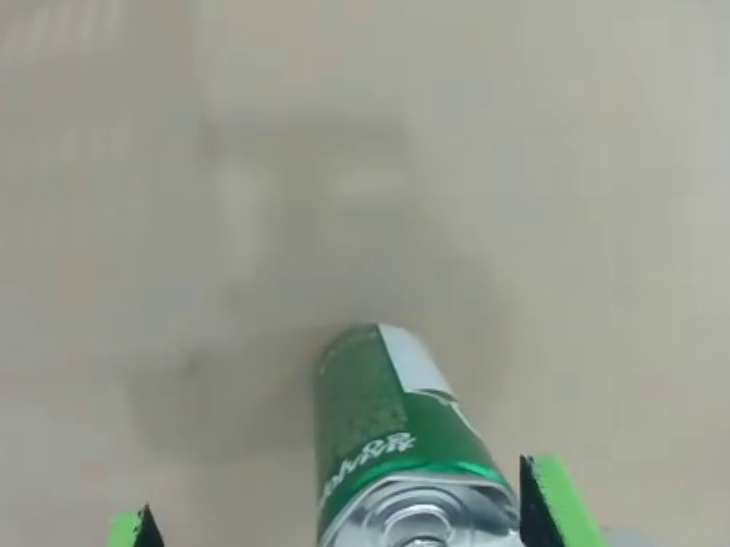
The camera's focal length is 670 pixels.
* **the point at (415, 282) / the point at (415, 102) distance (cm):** 8
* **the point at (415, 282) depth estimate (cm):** 28
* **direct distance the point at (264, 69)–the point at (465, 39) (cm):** 9
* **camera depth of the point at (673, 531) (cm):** 32
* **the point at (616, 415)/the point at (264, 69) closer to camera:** point at (264, 69)
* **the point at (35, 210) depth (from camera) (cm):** 26
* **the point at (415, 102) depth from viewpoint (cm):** 27
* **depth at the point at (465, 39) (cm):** 27
